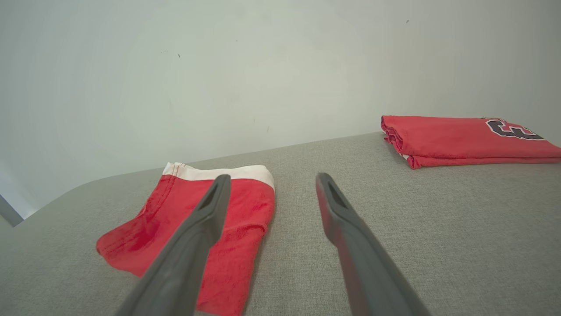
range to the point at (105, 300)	21.2 centimeters
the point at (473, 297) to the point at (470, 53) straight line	63.0 centimeters
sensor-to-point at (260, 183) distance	28.2 centimeters
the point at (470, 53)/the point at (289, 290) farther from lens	the point at (470, 53)
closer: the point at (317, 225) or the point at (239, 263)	the point at (239, 263)
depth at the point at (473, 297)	15.8 centimeters
